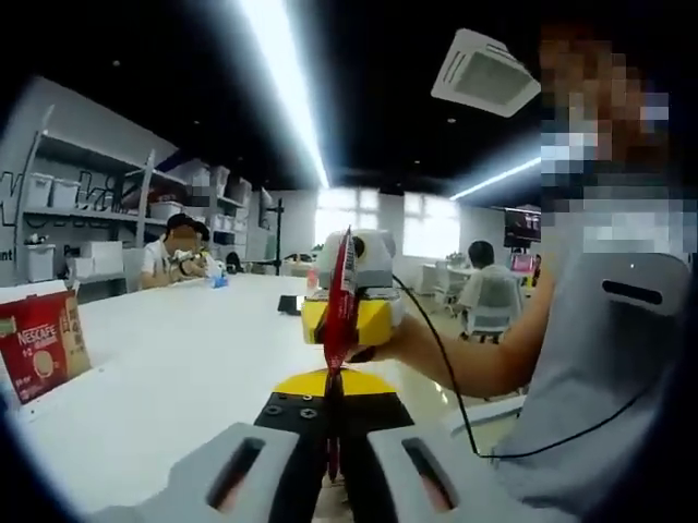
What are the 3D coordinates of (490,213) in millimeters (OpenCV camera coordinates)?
(3624, -1255, 4734)

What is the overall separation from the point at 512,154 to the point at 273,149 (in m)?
3.88

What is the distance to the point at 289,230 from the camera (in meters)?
4.88

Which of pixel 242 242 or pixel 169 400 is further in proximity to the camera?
pixel 242 242

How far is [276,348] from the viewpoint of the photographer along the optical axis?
0.54 meters

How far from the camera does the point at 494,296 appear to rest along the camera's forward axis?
4.758 ft

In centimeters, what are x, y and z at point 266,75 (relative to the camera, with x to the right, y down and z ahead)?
(-75.1, -185.6, 161.0)

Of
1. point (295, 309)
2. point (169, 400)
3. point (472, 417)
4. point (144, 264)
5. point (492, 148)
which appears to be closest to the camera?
point (169, 400)

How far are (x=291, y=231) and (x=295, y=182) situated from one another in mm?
1141

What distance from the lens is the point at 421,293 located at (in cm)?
474.4

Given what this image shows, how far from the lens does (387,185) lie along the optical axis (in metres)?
4.87

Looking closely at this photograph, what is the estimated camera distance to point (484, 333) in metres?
1.52

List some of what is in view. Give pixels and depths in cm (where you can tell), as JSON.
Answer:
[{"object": "ceiling vent", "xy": [486, 75]}, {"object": "red Nescafe box", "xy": [41, 347]}, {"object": "white table", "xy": [163, 381], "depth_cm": 29.0}, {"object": "seated person", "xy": [180, 244], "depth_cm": 122.5}, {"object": "black cable", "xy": [459, 401]}, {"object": "thin red pouch", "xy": [335, 309]}]

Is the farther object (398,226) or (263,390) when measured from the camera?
(398,226)

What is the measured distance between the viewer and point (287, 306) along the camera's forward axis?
857mm

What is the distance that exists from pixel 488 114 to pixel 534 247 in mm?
3019

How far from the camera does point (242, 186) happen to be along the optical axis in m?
4.18

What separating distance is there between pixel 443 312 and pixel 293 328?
3.44 m
